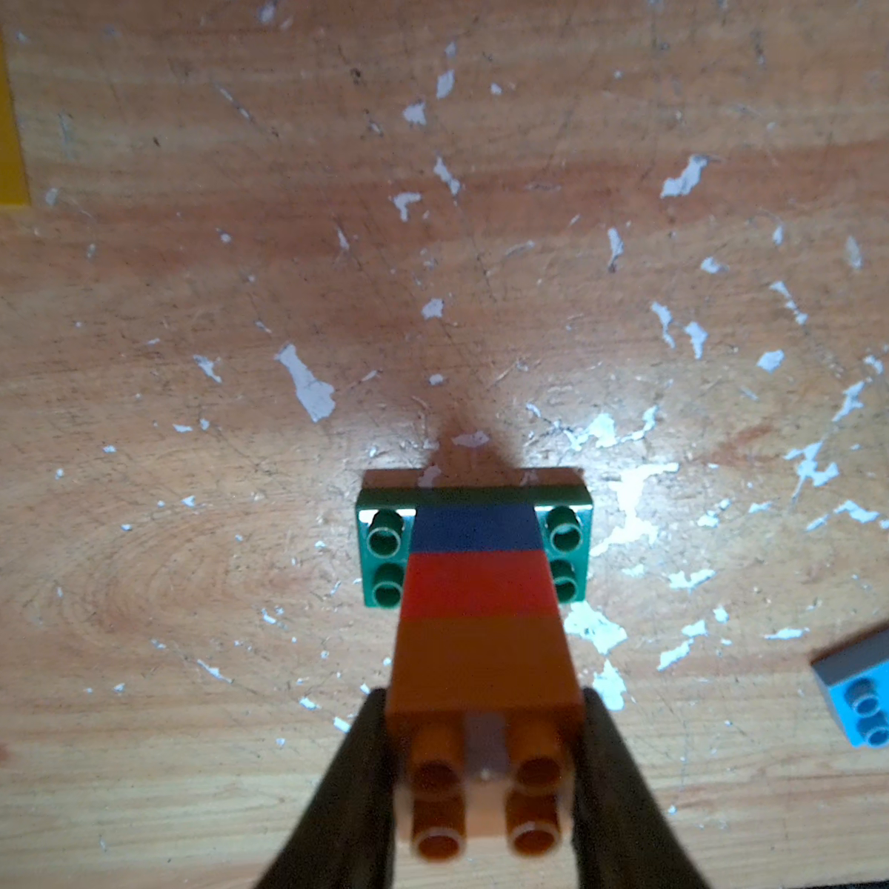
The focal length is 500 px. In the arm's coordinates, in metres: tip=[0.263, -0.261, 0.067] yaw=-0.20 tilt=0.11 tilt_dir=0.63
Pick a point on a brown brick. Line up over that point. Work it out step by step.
Brown brick: pixel (481, 667)
Spot straight below the gripper: (477, 711)
Gap right in the picture ≈ 0.001 m
Gap up in the picture ≈ 0.015 m
Picture right, in the arm's axes = (cos(yaw), sin(yaw)) = (cos(-0.20), sin(-0.20)) = (0.980, -0.199)
Picture up, in the arm's axes = (-sin(yaw), cos(yaw)) = (0.199, 0.980)
Move = gap right * picture right + gap up * picture up = 0.001 * (0.980, -0.199) + 0.015 * (0.199, 0.980) = (0.004, 0.015) m
Target = tip + move = (0.263, -0.261) + (0.004, 0.015) = (0.267, -0.246) m
Length of the move = sqrt(0.004^2 + 0.015^2) = 0.016 m
Lined up to begin with (within 0.02 m)? 0.016 < 0.02, so yes
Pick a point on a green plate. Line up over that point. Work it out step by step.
Green plate: pixel (383, 538)
Spot straight below the gripper: (477, 711)
Gap right in the picture ≈ -0.023 m
Gap up in the picture ≈ 0.006 m
Picture right, in the arm's axes = (cos(yaw), sin(yaw)) = (cos(-0.20), sin(-0.20)) = (0.980, -0.199)
Picture up, in the arm's axes = (-sin(yaw), cos(yaw)) = (0.199, 0.980)
Move = gap right * picture right + gap up * picture up = -0.023 * (0.980, -0.199) + 0.006 * (0.199, 0.980) = (-0.021, 0.010) m
Target = tip + move = (0.263, -0.261) + (-0.021, 0.010) = (0.242, -0.251) m
Length of the move = sqrt((-0.021)^2 + 0.010^2) = 0.023 m
Lined up to begin with (within 0.02 m)? 0.023 >= 0.02, so no
